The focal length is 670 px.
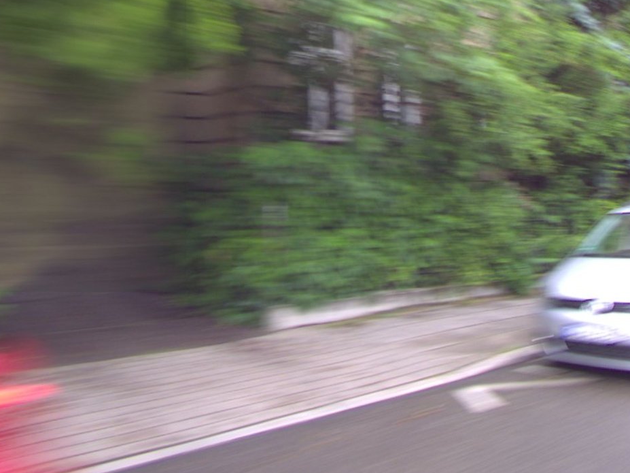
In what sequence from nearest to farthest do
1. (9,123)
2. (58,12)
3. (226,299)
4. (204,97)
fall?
(58,12) < (226,299) < (204,97) < (9,123)

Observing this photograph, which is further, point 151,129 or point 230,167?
point 151,129

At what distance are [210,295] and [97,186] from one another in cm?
651

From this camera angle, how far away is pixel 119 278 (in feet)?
37.3

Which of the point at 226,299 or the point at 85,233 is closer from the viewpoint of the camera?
the point at 226,299

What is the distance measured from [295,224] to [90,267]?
582 centimetres

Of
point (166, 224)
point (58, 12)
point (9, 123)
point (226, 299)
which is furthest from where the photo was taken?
point (9, 123)

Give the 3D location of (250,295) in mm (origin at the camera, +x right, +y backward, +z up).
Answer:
(-783, -8252, -681)

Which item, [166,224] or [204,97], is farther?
[204,97]

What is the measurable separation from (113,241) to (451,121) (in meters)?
7.24

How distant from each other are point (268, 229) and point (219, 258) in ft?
2.25

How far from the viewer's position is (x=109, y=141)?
43.7 ft

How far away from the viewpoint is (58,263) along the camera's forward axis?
13102 millimetres

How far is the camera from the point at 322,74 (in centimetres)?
816

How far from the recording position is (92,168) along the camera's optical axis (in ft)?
46.4

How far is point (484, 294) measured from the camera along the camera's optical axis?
1032 cm

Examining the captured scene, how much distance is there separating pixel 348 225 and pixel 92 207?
7.51 metres

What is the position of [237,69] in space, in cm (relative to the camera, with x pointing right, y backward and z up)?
(-109, -939, 226)

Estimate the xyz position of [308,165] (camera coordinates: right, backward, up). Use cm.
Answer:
(-8, -770, 78)

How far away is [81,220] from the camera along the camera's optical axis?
48.3 ft

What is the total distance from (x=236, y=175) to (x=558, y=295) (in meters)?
4.37

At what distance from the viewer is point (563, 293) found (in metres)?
6.30

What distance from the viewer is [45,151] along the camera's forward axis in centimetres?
1660
